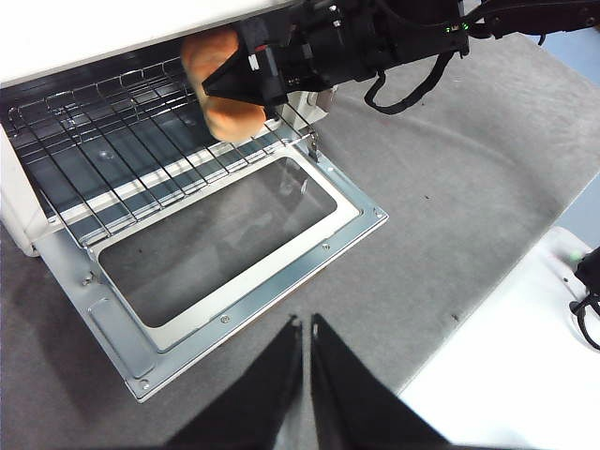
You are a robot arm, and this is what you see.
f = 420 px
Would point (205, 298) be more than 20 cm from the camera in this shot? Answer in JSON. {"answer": true}
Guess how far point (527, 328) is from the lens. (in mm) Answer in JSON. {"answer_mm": 467}
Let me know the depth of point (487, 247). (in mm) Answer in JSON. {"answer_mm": 521}
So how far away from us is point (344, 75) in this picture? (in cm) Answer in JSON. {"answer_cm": 34.5}
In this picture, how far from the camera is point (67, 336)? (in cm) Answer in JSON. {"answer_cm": 35.9}
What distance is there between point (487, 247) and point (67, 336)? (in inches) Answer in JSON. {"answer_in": 18.0}
